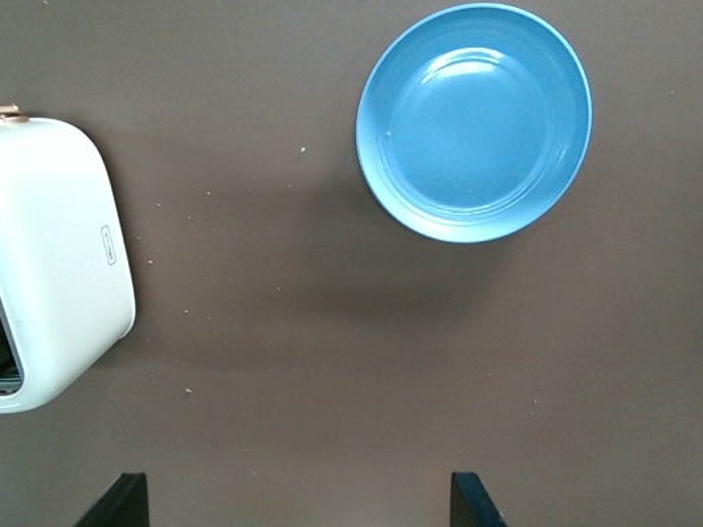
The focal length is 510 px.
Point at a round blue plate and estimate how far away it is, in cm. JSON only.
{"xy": [475, 117], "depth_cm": 45.2}
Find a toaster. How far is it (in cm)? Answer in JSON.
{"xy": [13, 213], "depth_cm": 36.8}
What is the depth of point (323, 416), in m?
0.592
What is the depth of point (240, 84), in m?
0.463
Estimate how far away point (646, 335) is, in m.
0.523
